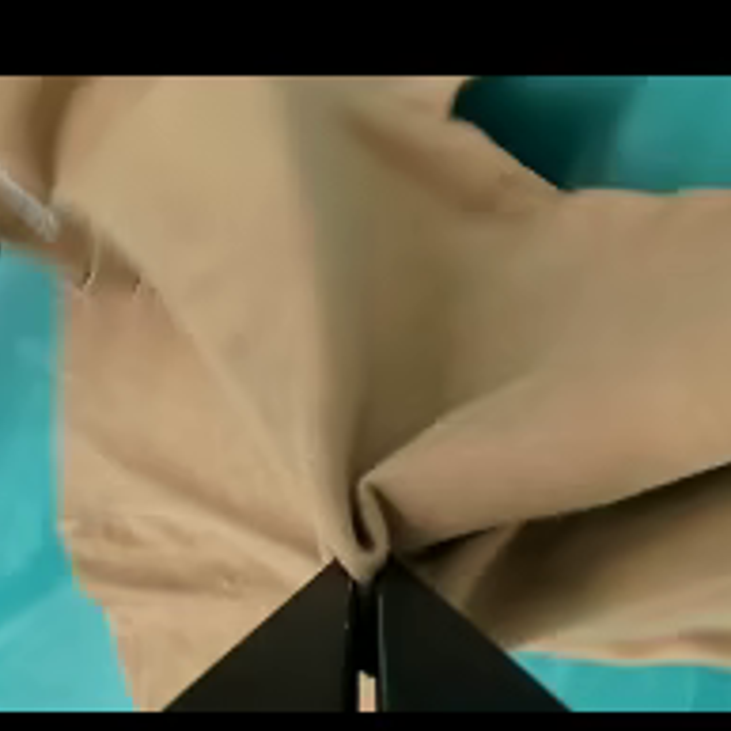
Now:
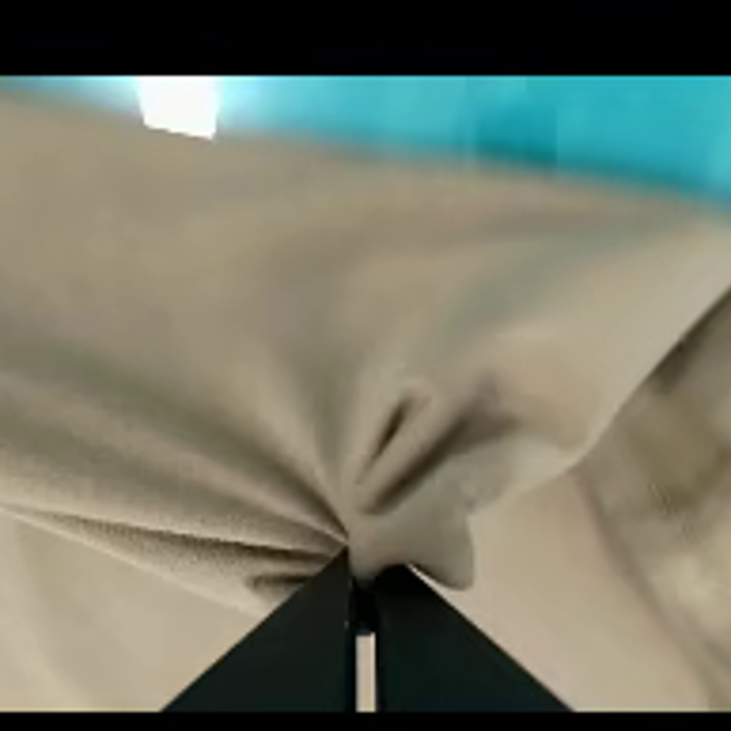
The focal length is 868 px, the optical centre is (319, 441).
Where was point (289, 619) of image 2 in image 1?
on the gripper
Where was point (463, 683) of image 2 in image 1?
on the gripper
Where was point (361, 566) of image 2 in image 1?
on the gripper
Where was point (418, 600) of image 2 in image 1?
on the gripper
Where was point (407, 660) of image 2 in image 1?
on the gripper
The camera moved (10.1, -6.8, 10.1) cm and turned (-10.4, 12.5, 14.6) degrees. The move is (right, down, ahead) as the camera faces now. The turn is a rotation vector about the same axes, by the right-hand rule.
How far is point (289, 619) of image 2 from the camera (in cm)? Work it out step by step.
Match in image 1: it moves with the camera, so can't triangulate
Depth ≈ 13.3 cm
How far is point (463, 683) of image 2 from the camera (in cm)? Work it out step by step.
Match in image 1: it moves with the camera, so can't triangulate
Depth ≈ 11.2 cm
